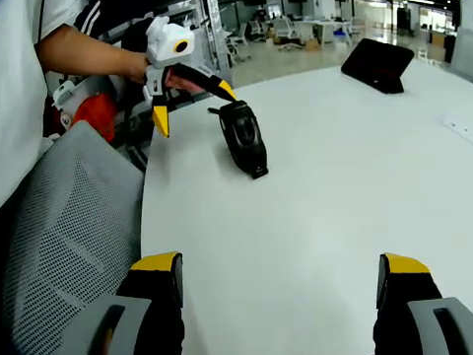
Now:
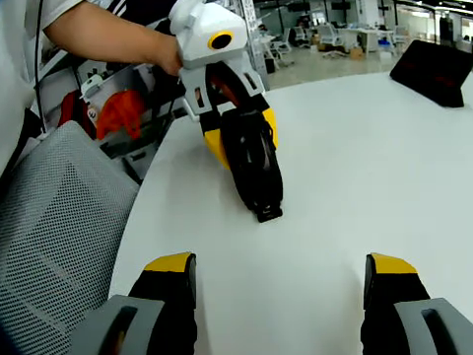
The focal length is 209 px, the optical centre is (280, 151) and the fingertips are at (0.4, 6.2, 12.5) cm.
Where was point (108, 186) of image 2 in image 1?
[119, 175]
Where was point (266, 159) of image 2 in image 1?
[255, 136]
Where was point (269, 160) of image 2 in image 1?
[257, 137]
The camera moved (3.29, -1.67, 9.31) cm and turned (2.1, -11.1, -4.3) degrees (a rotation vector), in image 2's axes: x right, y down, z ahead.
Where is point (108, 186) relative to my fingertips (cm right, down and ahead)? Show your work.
Match in image 1: (119, 175)
Lens distortion: too large to triangulate
Depth by eye: about 21.4 cm
Right of the camera: about -23.8 cm
Down from the camera: about 4.9 cm
Offset = (right, down, depth) - fingertips = (-23.8, 4.9, 21.4) - (0.4, 6.2, 12.5) = (-24.2, -1.3, 8.9) cm
If I closed now, would that point be between the fingertips? no
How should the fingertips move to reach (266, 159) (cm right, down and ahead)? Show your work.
Match in image 1: (255, 136)
Lens distortion: small
Corrected for the turn = (255, 136) rotated by (-2.1, 11.1, 4.3) degrees = (297, 143)
Disparity in x = 297 - 266 = 31 px
Pixels from centre = 297 - 280 = 17 px
Depth = (focal length * move right - pixels from centre * move ahead) / disparity = (209 * 3.29 - 17 * 9.31) / 31 = (687.61 - 158.27) / 31 = 529.34 / 31 = 17.1 cm
Right of the camera = (x - centre x) * depth / focal length = (266 - 280) * 17.1 / 209 = -1.1 cm
Down from the camera = (y - centre y) * depth / focal length = (159 - 151) * 17.1 / 209 = 0.7 cm
Offset = (right, down, depth) - fingertips = (-1.1, 0.7, 17.1) - (0.4, 6.2, 12.5) = (-1.5, -5.5, 4.6) cm
If I closed now, would that point be between the fingertips? no
